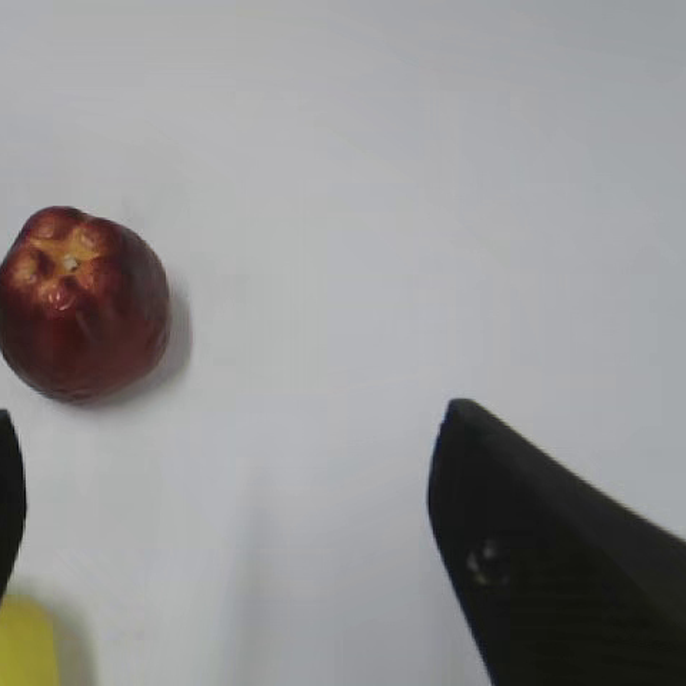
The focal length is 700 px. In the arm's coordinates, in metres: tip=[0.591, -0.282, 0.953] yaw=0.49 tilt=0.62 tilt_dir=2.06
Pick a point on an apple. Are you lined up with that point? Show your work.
Apple: pixel (80, 302)
Going straight down, the gripper lands at: (225, 460)
Gap right in the image ≈ -0.046 m
Gap up in the image ≈ 0.050 m
Image right, in the arm's axes = (cos(yaw), sin(yaw)) = (cos(0.49), sin(0.49)) = (0.882, 0.471)
Image up, in the arm's axes = (-sin(yaw), cos(yaw)) = (-0.471, 0.882)
Move = gap right * image right + gap up * image up = -0.046 * (0.882, 0.471) + 0.050 * (-0.471, 0.882) = (-0.064, 0.022) m
Target = tip + move = (0.591, -0.282) + (-0.064, 0.022) = (0.527, -0.260) m
Distance to move = sqrt((-0.064)^2 + 0.022^2) = 0.068 m
Lined up (within 0.02 m)? 0.068 >= 0.02, so no
